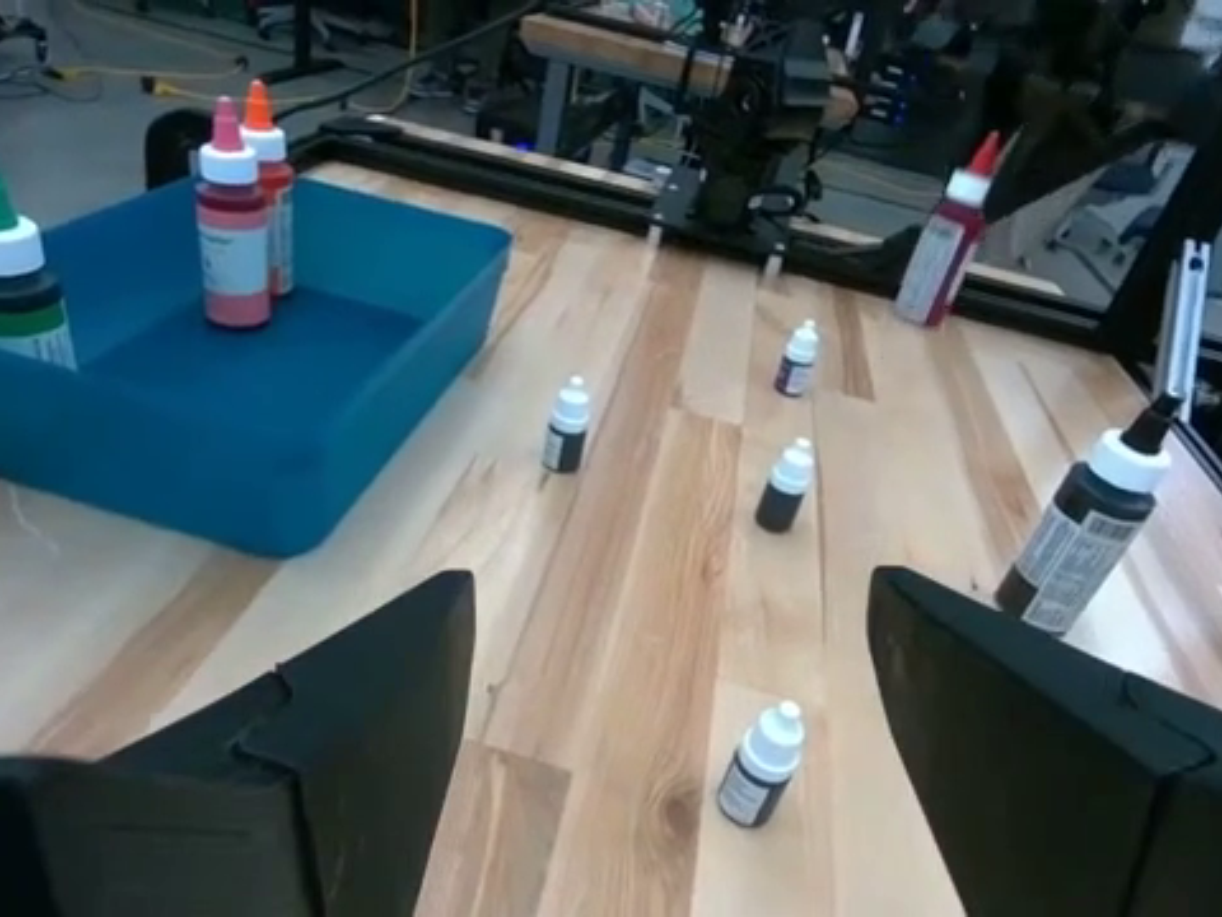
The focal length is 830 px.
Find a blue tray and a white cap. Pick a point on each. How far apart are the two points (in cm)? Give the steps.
Blue tray: pixel (222, 434), depth ≈ 29.2 cm
White cap: pixel (770, 747), depth ≈ 25.3 cm
Difference across the image ≈ 21.0 cm
Depth difference = 29.2 - 25.3 = 3.9 cm
Straight-line distance = √(difference across the image² + depth difference²) = √(21.0² + 3.9²) = 21.4 cm
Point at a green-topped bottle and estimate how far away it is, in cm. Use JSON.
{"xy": [6, 289], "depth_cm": 30.5}
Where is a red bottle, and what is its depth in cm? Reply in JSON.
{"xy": [935, 276], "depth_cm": 54.9}
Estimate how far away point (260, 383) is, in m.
0.431
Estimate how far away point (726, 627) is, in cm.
34.7
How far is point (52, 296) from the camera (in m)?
0.320
